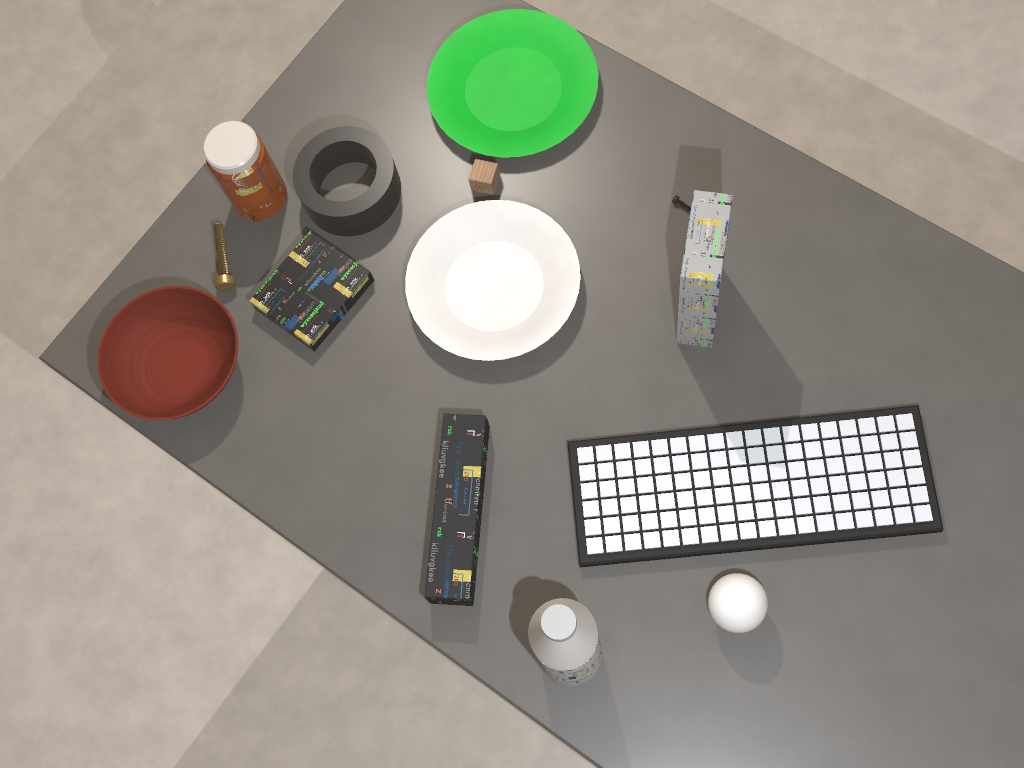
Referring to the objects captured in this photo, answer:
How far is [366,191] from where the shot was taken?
4.636 ft

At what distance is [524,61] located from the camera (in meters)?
1.50

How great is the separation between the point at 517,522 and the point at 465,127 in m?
0.46

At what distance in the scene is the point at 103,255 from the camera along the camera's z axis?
96.29 inches

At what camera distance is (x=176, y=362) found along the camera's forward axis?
1413 mm

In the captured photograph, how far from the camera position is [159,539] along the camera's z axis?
2241mm

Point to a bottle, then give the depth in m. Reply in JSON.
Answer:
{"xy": [565, 641], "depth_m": 1.109}

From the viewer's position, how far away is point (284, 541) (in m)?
2.22

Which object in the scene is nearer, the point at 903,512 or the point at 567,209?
the point at 903,512

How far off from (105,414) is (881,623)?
61.00 inches

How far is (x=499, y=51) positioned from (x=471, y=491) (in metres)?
0.54

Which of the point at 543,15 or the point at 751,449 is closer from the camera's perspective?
the point at 751,449

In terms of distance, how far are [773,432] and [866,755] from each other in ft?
1.06

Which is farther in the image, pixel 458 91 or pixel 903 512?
pixel 458 91

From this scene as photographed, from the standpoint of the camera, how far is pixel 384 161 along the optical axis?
1424 mm

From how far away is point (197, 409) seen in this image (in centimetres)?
134.7

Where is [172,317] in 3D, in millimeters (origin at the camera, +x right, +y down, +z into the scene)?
(-374, -73, 1421)

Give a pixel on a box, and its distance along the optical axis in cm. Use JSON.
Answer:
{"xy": [703, 267], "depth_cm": 121.1}

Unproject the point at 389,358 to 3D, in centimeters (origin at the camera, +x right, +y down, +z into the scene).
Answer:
(-13.2, -2.8, 139.4)
